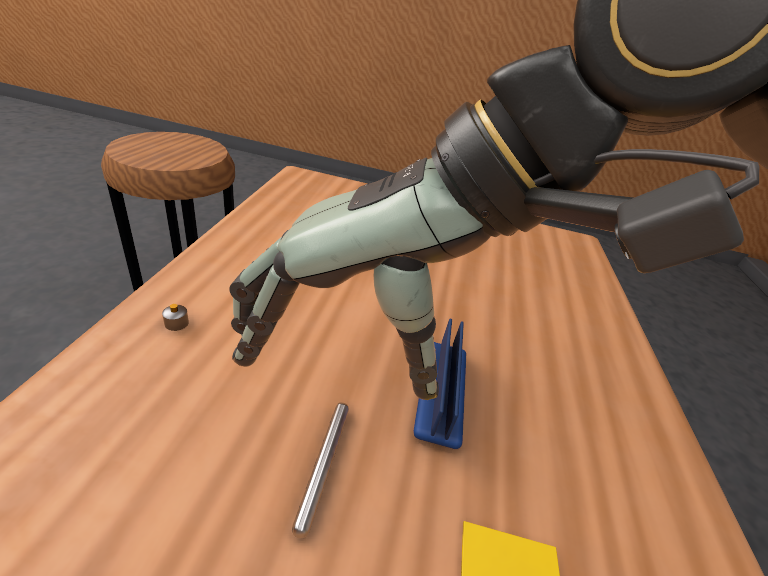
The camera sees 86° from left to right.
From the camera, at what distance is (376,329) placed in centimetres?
53.3

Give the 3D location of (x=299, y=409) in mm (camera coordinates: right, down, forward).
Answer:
(-86, 124, 418)

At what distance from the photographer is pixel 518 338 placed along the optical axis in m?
0.565

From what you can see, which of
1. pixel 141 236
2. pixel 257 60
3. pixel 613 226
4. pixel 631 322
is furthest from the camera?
pixel 257 60

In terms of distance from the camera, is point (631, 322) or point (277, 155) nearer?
point (631, 322)

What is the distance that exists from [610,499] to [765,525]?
130.2 centimetres

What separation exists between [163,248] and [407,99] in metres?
1.617

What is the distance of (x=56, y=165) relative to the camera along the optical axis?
2261 millimetres

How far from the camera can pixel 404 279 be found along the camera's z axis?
195mm

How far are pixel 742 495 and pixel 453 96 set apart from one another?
2224mm

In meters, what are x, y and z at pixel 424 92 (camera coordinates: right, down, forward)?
(0.241, -1.161, 2.437)

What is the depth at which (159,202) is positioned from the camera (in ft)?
6.956

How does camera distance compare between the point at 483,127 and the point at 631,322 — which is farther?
the point at 631,322

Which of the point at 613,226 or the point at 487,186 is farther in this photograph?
the point at 487,186

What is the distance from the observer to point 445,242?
0.608 ft

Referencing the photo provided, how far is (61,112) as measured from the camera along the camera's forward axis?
2897 millimetres

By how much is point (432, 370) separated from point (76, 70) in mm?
3631

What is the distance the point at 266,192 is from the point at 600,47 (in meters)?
0.733

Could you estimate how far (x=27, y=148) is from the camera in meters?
2.369

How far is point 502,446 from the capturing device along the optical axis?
42.1 cm

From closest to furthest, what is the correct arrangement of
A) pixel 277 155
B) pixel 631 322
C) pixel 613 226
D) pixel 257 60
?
pixel 613 226 → pixel 631 322 → pixel 257 60 → pixel 277 155

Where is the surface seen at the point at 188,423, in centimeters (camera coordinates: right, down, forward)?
(-18.4, 12.7, 38.6)

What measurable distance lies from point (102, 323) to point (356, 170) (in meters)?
2.461
